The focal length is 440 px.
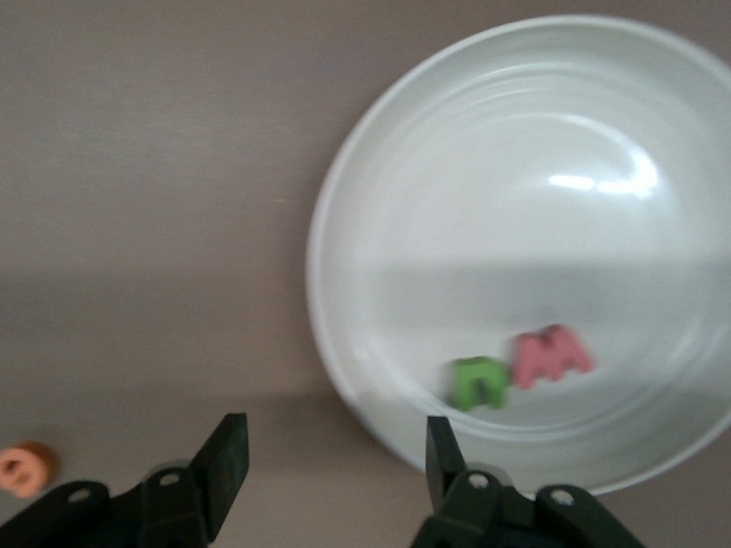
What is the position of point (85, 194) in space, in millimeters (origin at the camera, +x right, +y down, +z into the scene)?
(-134, -38, 207)

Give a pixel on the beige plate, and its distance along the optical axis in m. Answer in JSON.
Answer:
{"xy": [514, 171], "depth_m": 0.191}

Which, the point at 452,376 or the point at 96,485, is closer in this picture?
the point at 96,485

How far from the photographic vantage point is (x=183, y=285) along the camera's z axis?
0.693ft

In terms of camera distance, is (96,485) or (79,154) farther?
(79,154)

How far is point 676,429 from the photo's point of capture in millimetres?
194

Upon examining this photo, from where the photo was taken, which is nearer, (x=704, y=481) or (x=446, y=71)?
(x=446, y=71)

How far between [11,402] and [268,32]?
22.3 cm

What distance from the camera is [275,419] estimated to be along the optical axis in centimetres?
21.9

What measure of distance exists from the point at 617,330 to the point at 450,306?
0.251 feet

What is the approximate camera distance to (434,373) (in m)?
0.205

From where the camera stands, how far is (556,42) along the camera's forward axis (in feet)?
0.558

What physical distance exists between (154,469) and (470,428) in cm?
15.8

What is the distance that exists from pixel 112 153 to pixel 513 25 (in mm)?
182

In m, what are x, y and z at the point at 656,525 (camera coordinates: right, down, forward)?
(0.144, 0.125, 0.219)

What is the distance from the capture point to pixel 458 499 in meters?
0.105

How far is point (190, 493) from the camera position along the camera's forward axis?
0.108 m

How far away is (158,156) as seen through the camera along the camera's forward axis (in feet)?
0.667
